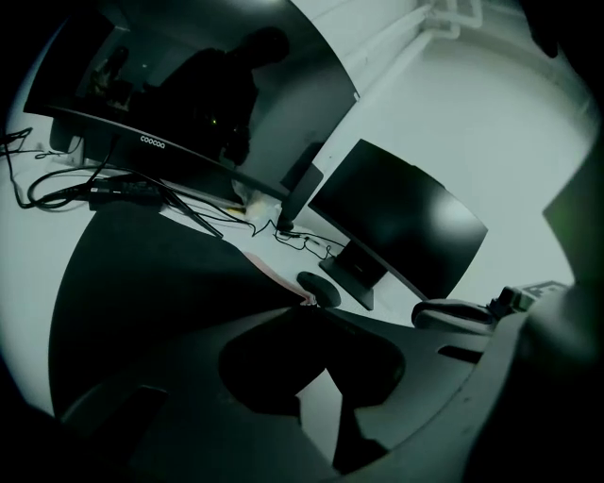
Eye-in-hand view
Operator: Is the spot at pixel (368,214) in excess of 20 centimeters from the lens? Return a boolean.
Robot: true
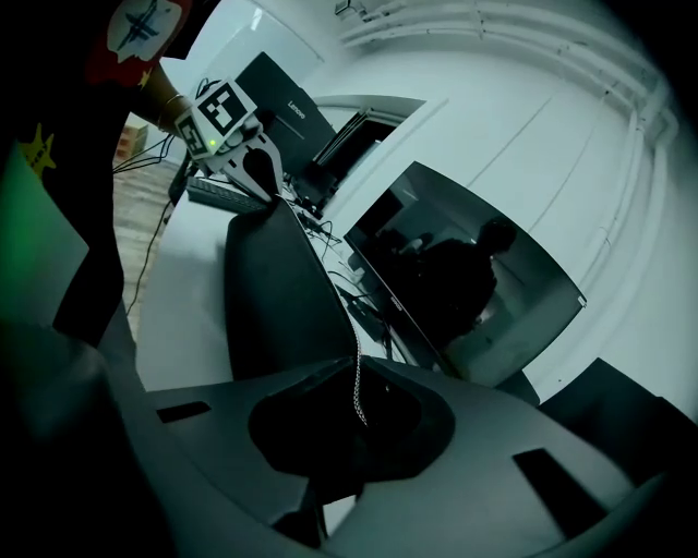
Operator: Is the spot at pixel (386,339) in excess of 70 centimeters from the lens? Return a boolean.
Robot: false
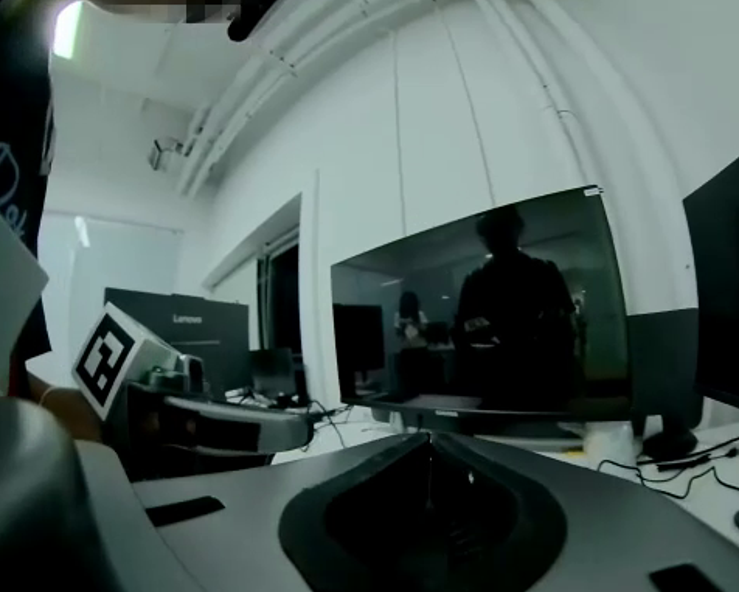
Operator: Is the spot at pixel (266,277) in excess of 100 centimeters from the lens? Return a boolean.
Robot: true
